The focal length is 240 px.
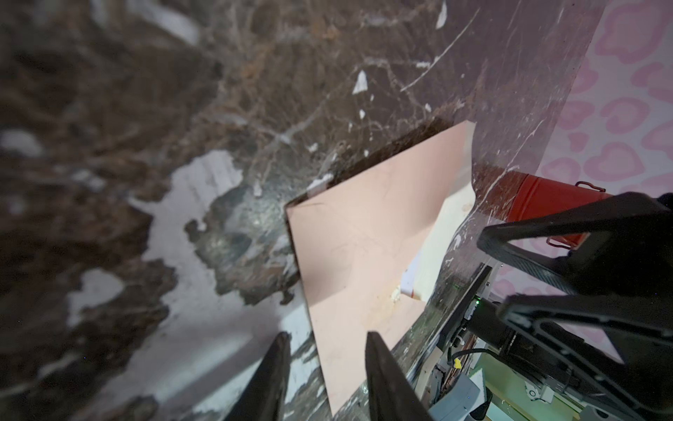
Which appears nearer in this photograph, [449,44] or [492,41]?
[449,44]

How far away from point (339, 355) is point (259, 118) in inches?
5.14

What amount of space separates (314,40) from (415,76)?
5.4cm

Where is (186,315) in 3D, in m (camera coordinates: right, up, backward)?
(-0.039, -0.027, -0.066)

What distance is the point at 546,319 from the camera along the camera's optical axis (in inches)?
4.16

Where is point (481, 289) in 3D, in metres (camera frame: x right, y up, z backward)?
(0.309, -0.149, -0.471)

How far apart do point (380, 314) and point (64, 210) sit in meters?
0.154

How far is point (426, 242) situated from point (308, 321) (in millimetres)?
105

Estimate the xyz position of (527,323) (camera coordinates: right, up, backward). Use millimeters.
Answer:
(96, -51, -113)

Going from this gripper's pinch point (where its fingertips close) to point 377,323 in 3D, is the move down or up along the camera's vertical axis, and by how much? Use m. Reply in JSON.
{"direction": "down", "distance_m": 0.020}

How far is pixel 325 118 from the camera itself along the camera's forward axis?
0.243 ft

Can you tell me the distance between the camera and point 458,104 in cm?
13.4

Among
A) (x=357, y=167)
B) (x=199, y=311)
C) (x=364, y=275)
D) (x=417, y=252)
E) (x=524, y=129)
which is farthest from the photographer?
(x=524, y=129)

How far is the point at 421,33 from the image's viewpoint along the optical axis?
9.1 cm

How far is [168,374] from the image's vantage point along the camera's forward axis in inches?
2.69

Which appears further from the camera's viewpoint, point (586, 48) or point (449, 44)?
point (586, 48)

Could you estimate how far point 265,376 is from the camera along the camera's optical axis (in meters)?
0.070

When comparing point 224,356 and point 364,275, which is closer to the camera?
point 224,356

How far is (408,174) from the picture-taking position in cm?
11.6

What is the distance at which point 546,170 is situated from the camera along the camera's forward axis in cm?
52.6

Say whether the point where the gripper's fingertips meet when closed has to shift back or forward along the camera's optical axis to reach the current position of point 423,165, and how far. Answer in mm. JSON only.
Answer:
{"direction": "forward", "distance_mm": 27}

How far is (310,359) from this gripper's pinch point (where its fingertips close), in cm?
3.5

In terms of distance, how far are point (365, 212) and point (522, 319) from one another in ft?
0.296

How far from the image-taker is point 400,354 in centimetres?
24.8

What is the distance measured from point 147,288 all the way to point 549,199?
52.8 cm

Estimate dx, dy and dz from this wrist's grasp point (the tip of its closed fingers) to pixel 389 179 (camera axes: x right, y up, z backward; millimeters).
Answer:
(29, 64, -13)

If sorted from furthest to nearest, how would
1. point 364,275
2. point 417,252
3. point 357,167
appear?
point 417,252 → point 364,275 → point 357,167
